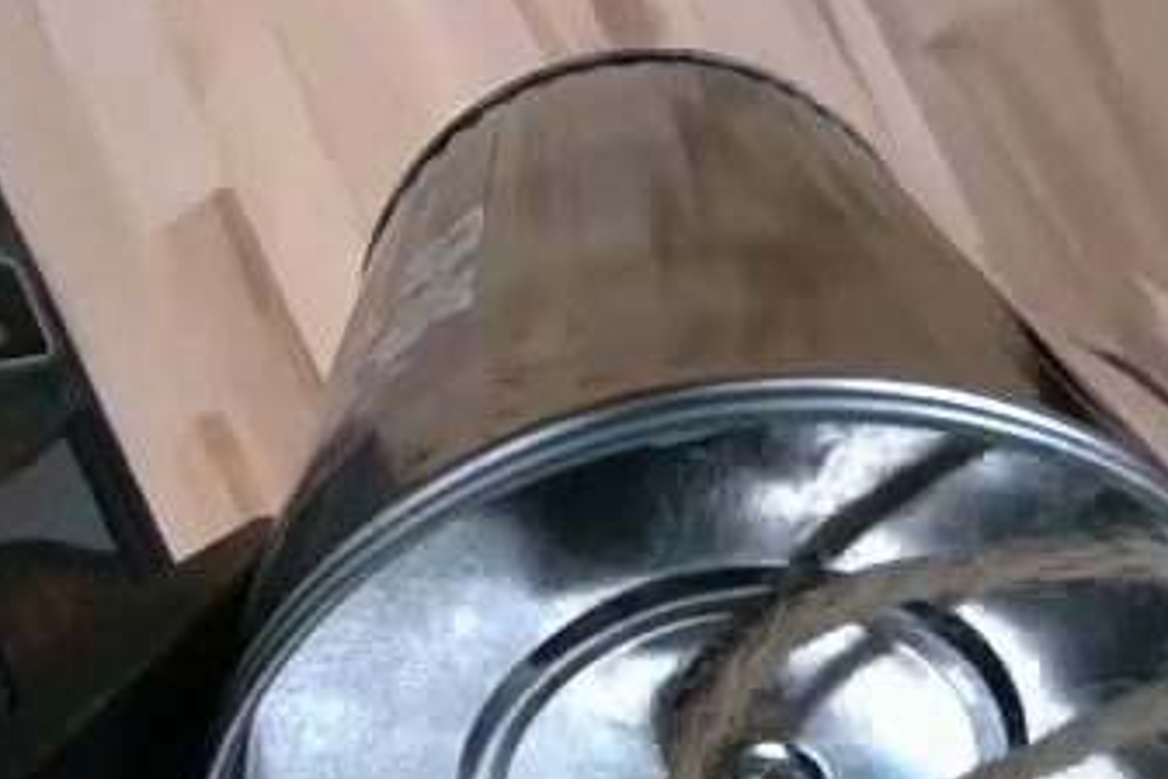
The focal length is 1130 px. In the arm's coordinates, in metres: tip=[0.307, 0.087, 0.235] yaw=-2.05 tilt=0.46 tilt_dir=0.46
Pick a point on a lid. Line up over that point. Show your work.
Lid: pixel (752, 756)
Where the gripper would land: (722, 563)
Gap right in the image ≈ 0.012 m
Gap up in the image ≈ -0.003 m
Image right, in the arm's axes = (cos(yaw), sin(yaw)) = (cos(-2.05), sin(-2.05)) = (-0.461, -0.887)
Image up, in the arm's axes = (-sin(yaw), cos(yaw)) = (0.887, -0.461)
Move = gap right * image right + gap up * image up = 0.012 * (-0.461, -0.887) + (-0.003) * (0.887, -0.461) = (-0.008, -0.009) m
Goal = tip + move = (0.307, 0.087) + (-0.008, -0.009) = (0.299, 0.078) m
Distance to move = sqrt((-0.008)^2 + (-0.009)^2) = 0.012 m
Lined up before moving (within 0.02 m)? 0.012 < 0.02, so yes
